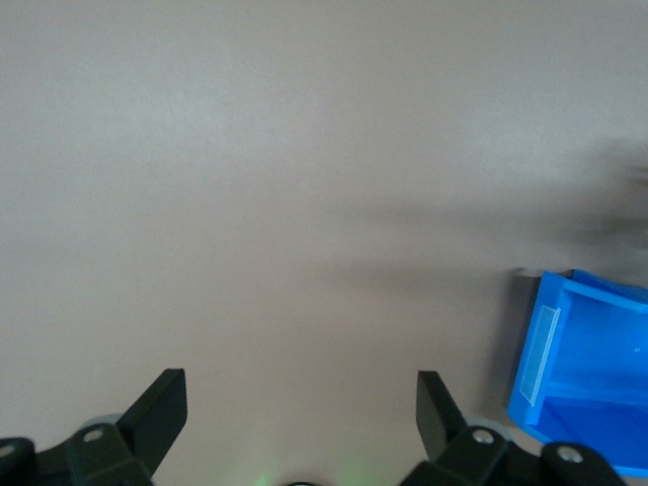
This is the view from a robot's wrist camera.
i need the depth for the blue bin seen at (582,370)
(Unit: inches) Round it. 25
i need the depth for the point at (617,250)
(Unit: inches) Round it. 24
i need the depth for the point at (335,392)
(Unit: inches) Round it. 26
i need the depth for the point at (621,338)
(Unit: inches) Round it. 25
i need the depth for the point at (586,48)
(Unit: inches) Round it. 21
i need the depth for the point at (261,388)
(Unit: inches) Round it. 26
